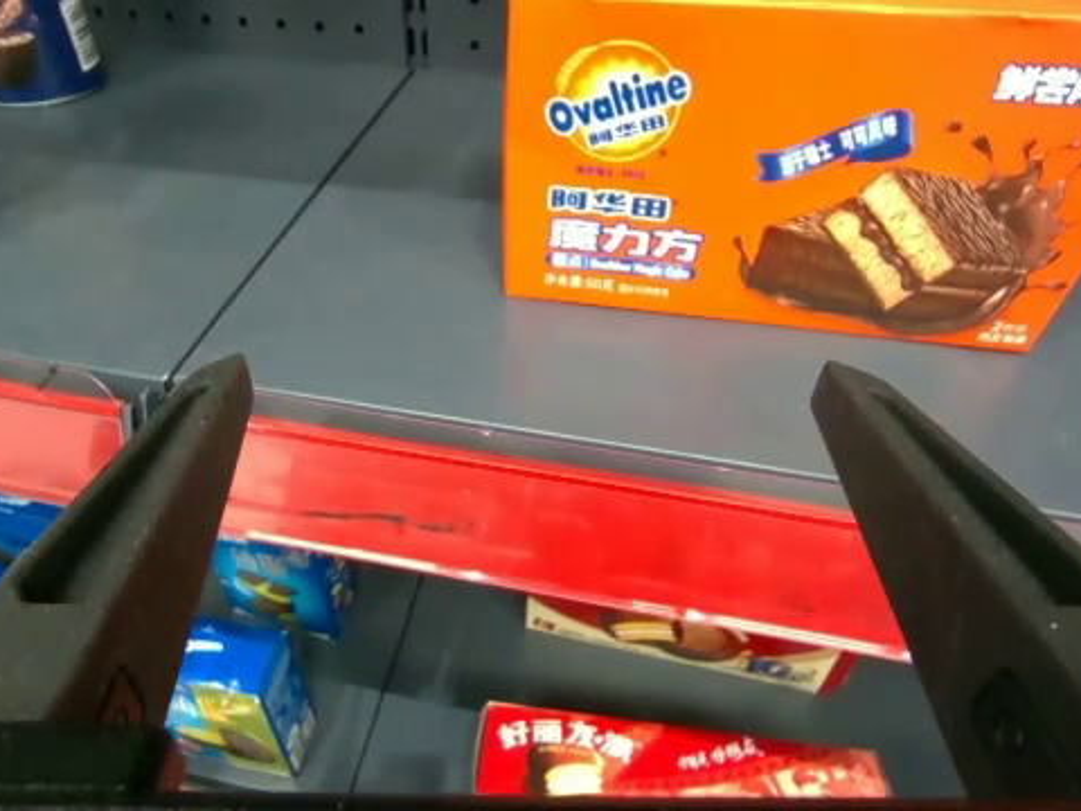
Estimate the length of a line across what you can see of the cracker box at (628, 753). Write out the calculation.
Physical span ≈ 24.7 cm
Opposite edges: (479, 748), (877, 763)
Apparent span = sqrt((877 - 479)^2 + (763 - 748)^2) = 398 px
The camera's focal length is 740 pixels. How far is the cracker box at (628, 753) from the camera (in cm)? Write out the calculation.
Distance from the camera = focal length * physical span / apparent span = 740 * 24.7 / 398 = 45.9 cm
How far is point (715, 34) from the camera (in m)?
0.20
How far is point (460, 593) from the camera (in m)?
0.67
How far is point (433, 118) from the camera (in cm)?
38.8
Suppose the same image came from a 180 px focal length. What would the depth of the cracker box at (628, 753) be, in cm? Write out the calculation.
Distance from the camera = focal length * physical span / apparent span = 180 * 24.7 / 398 = 11.2 cm
